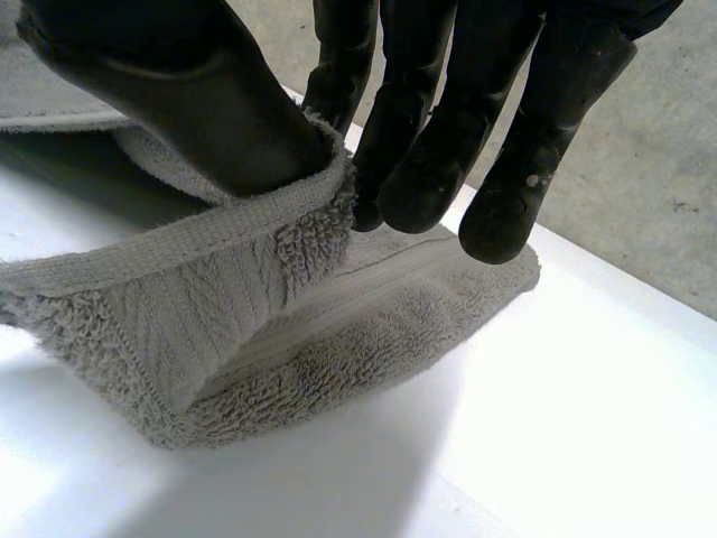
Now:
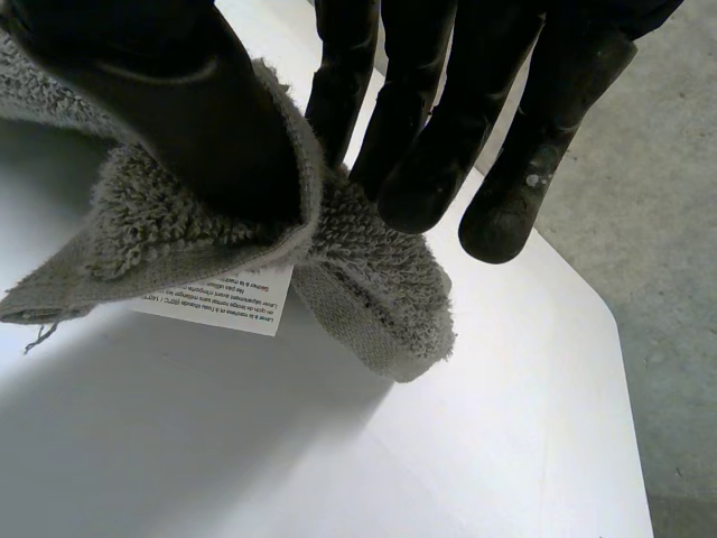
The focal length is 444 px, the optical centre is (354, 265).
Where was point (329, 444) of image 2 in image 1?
out of view
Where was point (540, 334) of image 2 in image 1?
out of view
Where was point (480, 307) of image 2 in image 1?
[693, 414]
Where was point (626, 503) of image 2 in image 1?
out of view
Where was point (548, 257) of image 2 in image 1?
[704, 325]
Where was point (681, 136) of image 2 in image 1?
out of view
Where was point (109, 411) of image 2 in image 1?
out of view
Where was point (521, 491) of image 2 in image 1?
out of view
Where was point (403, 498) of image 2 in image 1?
out of view
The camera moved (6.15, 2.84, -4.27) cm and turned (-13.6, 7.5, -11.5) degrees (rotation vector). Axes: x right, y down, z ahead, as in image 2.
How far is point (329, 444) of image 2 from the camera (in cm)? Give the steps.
Match in image 1: out of view, so can't triangulate
Depth ~ 21.4 cm
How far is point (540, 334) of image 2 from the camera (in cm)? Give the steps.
Match in image 1: out of view, so can't triangulate
Depth ~ 43.4 cm
